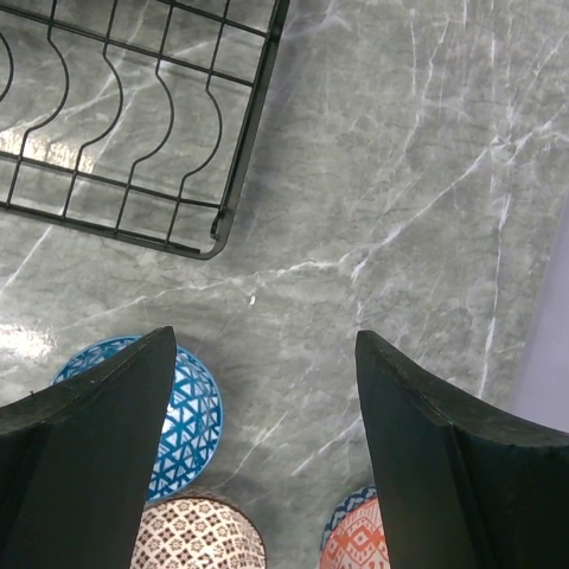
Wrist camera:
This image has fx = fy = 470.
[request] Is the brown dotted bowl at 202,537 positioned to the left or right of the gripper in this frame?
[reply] Left.
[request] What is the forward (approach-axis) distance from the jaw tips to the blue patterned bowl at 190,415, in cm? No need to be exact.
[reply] ~6 centimetres.
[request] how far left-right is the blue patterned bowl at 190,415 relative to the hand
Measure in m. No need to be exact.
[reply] 0.06 metres to the left.
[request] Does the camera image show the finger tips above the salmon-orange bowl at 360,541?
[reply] Yes.
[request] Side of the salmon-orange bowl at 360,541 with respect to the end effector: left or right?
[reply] Right.
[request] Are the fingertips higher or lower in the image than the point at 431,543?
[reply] Higher.
